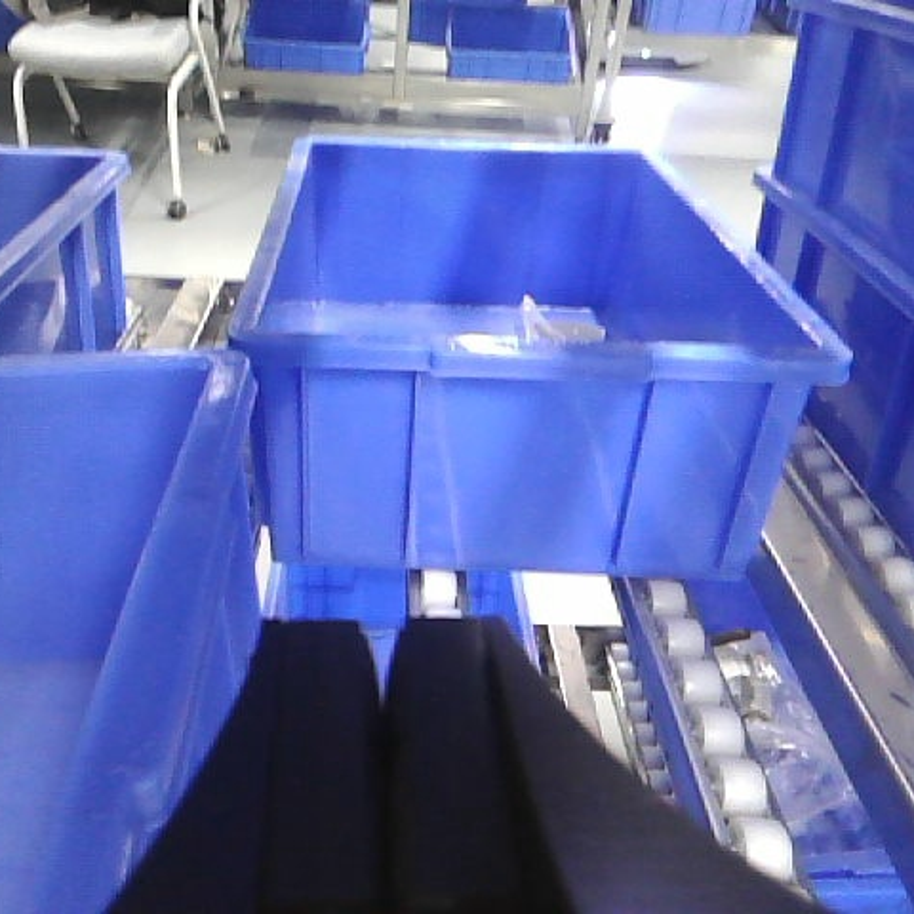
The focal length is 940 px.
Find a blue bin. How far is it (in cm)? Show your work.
Location: (427, 438)
Edges: (238, 348), (845, 368)
Span in pixels = √((845 − 238)² + (368 − 348)²) = 607 px
Real span ≈ 33.4 cm
Depth = focal length × real span / span in pixels = 940 × 33.4 / 607 = 51.7 cm
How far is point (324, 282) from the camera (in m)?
0.945
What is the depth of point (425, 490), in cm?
57.9
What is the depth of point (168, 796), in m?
0.260
